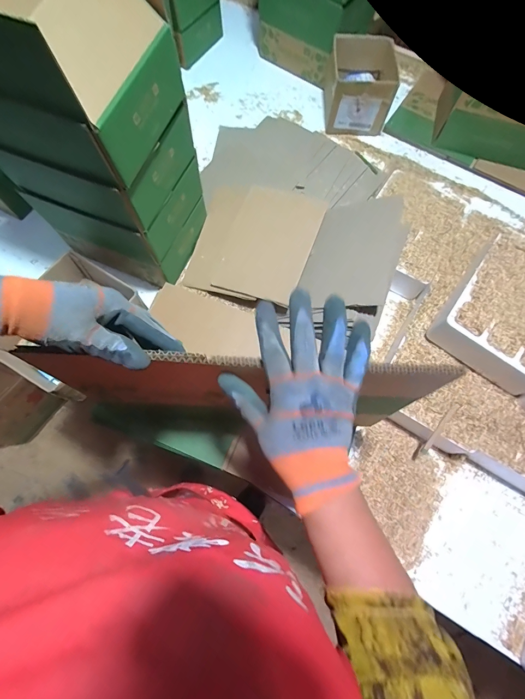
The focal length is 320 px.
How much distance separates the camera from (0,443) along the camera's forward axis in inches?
49.94

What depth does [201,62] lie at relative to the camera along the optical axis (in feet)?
2.976

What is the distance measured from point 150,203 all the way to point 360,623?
22.05 inches

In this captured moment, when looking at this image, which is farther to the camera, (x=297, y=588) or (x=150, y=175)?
(x=150, y=175)

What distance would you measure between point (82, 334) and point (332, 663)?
11.80 inches

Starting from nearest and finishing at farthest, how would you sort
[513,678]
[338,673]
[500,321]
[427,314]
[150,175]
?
1. [338,673]
2. [150,175]
3. [500,321]
4. [427,314]
5. [513,678]

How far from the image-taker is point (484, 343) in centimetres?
50.8

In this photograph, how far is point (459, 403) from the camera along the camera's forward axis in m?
0.539

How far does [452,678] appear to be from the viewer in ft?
0.764

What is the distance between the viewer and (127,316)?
0.992ft

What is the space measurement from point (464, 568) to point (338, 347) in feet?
1.723

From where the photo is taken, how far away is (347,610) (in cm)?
25.1

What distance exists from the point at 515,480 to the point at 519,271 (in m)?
0.346

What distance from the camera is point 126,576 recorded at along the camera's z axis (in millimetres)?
194

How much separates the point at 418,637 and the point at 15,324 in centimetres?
38.7

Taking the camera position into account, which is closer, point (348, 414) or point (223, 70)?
point (348, 414)

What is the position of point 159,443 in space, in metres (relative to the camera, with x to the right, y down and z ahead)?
(-0.174, 0.157, 0.540)

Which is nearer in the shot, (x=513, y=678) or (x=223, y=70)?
(x=223, y=70)

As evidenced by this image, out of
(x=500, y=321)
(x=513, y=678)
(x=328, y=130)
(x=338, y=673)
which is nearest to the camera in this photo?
(x=338, y=673)

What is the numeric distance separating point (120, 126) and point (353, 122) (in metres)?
0.655

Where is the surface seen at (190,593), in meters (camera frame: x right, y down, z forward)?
(-0.044, 0.149, 0.196)

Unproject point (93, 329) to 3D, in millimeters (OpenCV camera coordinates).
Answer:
(-146, -18, 277)

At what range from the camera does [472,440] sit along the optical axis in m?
0.535
